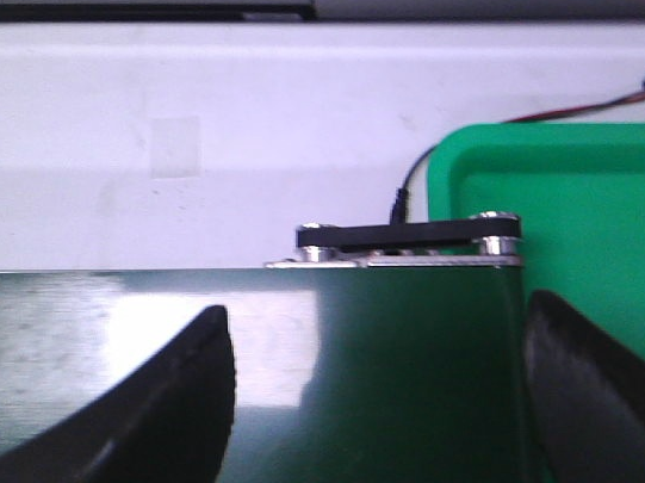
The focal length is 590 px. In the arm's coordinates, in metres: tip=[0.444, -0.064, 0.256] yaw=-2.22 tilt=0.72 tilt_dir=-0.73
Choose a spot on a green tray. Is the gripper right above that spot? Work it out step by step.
Green tray: pixel (640, 211)
Going straight down, the gripper lands at: (361, 377)
Offset right in the image: about 0.175 m
Offset up in the image: about 0.098 m
Image right, in the arm's axes = (cos(yaw), sin(yaw)) = (cos(-2.22), sin(-2.22)) = (-0.605, -0.797)
Image up, in the arm's axes = (-sin(yaw), cos(yaw)) = (0.797, -0.605)
Move = offset right * image right + offset up * image up = 0.175 * (-0.605, -0.797) + 0.098 * (0.797, -0.605) = (-0.028, -0.199) m
Goal = tip + move = (0.444, -0.064) + (-0.028, -0.199) = (0.416, -0.263) m
Length of the move = sqrt((-0.028)^2 + (-0.199)^2) = 0.201 m
Lined up (within 0.02 m)? 0.201 >= 0.02, so no
